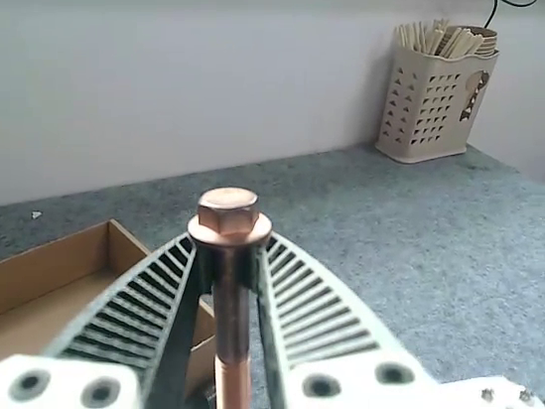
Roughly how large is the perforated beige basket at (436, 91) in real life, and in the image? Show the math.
Physical size ≈ 16.0 cm
Edges: (424, 160), (445, 58)
Size in the image = √((445 − 424)² + (160 − 58)²) = 104 px
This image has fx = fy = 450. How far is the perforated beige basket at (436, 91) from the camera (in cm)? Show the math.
Depth = focal length × physical size ÷ size in the image = 450 × 16.0 ÷ 104 = 69.2 cm
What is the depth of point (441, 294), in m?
0.420
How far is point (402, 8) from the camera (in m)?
0.622
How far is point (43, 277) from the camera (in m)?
0.363
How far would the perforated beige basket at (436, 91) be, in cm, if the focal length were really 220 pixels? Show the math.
Depth = focal length × physical size ÷ size in the image = 220 × 16.0 ÷ 104 = 33.8 cm
